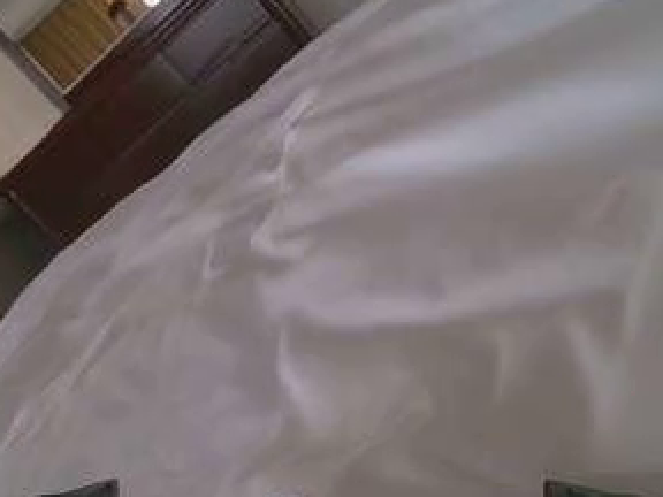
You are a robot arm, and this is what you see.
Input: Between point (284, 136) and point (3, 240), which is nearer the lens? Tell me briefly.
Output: Looks like point (284, 136).
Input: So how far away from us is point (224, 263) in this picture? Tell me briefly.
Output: Its depth is about 0.59 m.
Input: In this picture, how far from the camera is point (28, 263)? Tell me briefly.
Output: The depth is 3.18 m.
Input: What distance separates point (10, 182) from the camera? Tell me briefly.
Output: Roughly 3.09 m from the viewpoint.
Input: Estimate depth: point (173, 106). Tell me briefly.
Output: About 3.00 m from the camera.
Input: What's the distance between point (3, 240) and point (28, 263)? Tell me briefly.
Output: It's about 0.14 m.
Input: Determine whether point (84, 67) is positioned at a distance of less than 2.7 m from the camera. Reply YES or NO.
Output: NO
